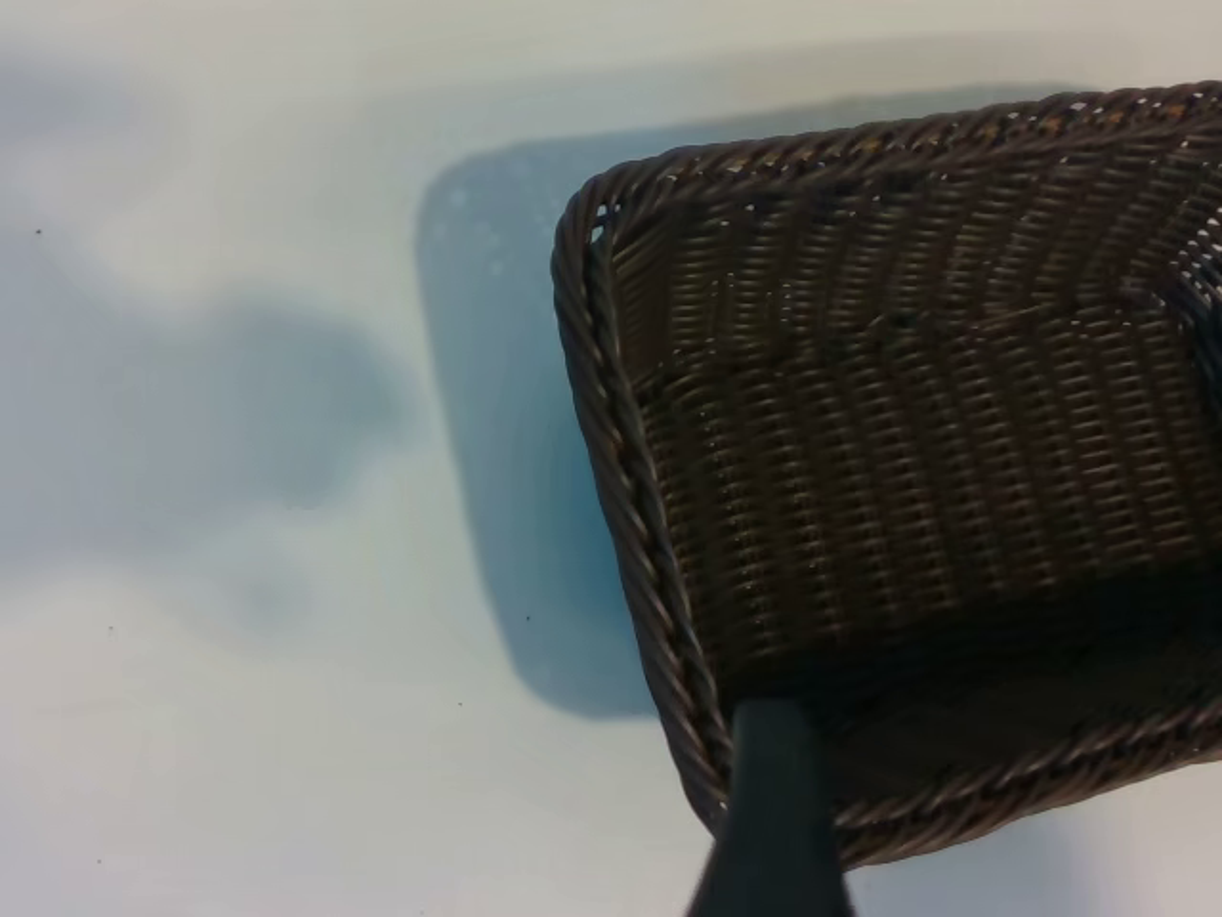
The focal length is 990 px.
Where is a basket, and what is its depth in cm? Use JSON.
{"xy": [898, 386], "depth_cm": 36.4}
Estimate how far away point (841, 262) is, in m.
0.334
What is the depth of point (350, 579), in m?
0.319
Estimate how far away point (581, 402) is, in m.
0.268
